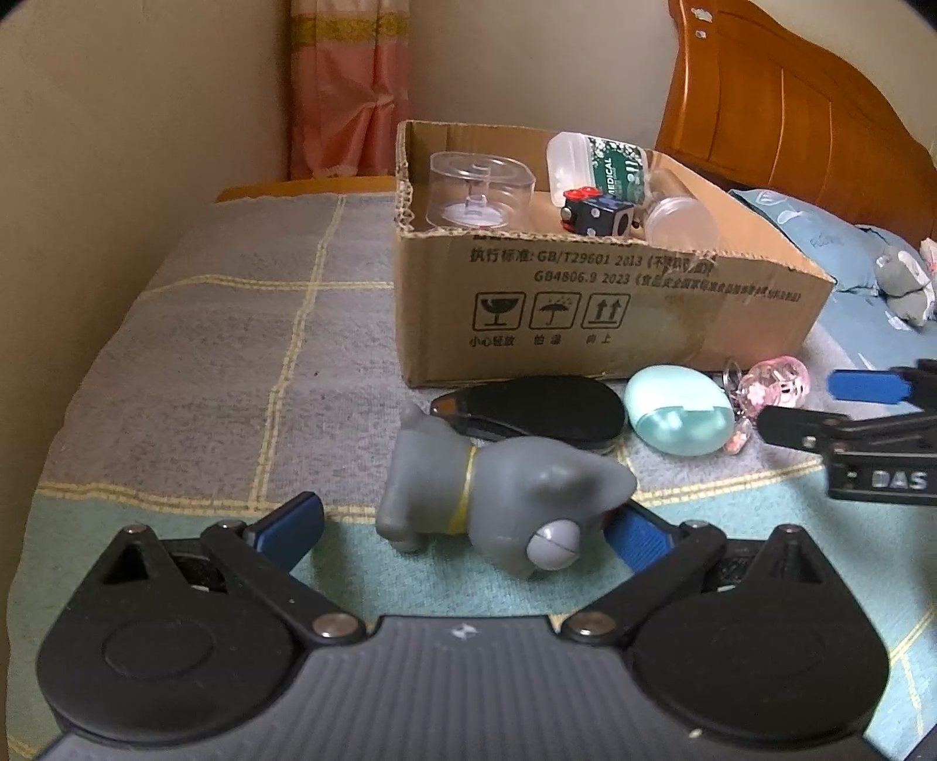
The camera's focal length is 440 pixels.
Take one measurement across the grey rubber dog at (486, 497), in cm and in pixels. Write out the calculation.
Actual span ≈ 6.3 cm
Edges: (388, 473), (600, 526)
Span in pixels = √((600 − 388)² + (526 − 473)²) = 219 px
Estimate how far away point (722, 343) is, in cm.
20.4
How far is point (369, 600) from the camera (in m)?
0.132
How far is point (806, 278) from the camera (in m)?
0.177
